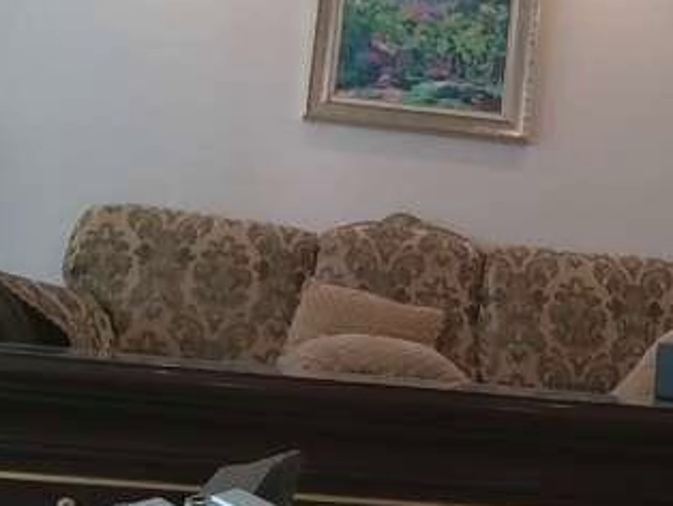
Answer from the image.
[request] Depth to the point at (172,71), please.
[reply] It's roughly 10.1 feet from the lens.
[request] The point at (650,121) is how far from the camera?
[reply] It's roughly 9.7 feet from the lens.
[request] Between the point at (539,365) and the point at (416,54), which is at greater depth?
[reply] The point at (416,54) is further.
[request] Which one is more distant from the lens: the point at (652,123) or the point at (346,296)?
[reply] I'd go with the point at (652,123).
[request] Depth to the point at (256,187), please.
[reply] Somewhere near 9.9 feet.
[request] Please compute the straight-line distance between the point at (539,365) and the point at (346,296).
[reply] I get 2.0 feet.
